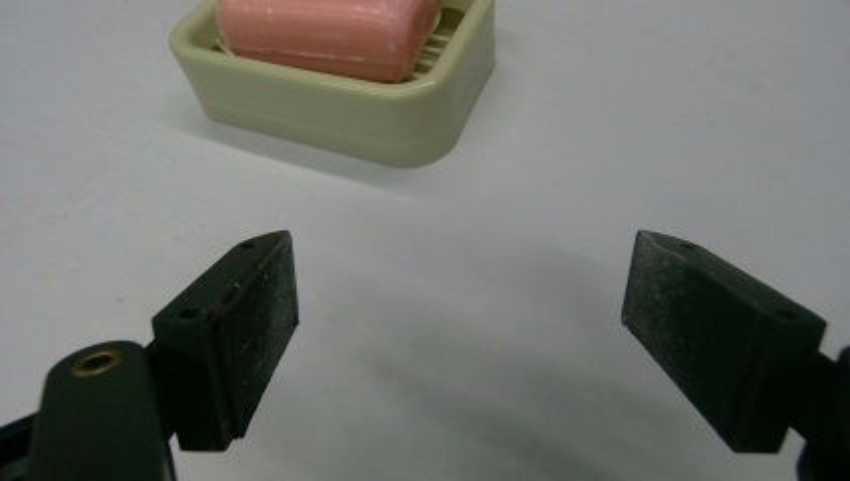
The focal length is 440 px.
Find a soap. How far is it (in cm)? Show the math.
Location: (327, 33)
Edges: (225, 41), (426, 41)
Apparent span = 426 - 225 = 201 px
True span: about 7.7 cm
Depth = focal length * true span / apparent span = 440 * 7.7 / 201 = 16.9 cm
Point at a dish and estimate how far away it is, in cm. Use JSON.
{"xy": [341, 111], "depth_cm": 15.7}
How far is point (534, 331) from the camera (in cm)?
13.1
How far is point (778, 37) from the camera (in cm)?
19.2
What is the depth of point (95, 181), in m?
0.18
